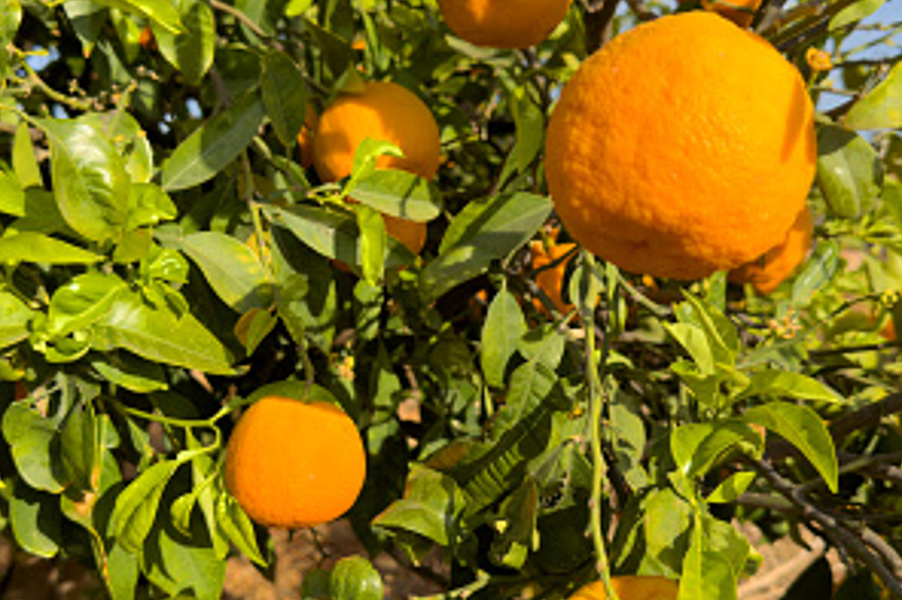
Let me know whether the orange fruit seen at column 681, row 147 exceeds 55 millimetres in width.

yes

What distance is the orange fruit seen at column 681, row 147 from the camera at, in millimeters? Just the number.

355

